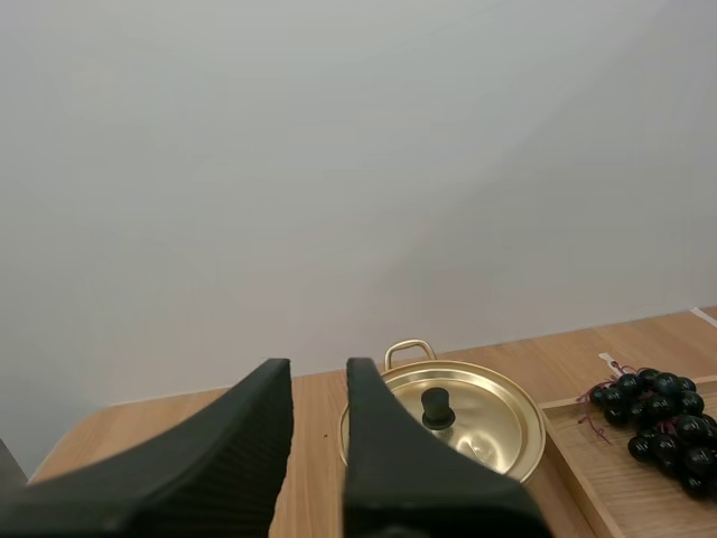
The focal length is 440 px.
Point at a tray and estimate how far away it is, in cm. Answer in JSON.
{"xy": [623, 495], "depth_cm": 34.7}
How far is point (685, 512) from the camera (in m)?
0.33
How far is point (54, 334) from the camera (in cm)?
51.9
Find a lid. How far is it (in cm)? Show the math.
Location: (464, 402)
Edges: (386, 366), (543, 445)
Size in the image = √((543 − 386)² + (445 − 366)²) = 176 px
Physical size ≈ 16.4 cm
Distance from the camera = focal length × physical size ÷ size in the image = 440 × 16.4 ÷ 176 = 41.0 cm
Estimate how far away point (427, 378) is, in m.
0.43
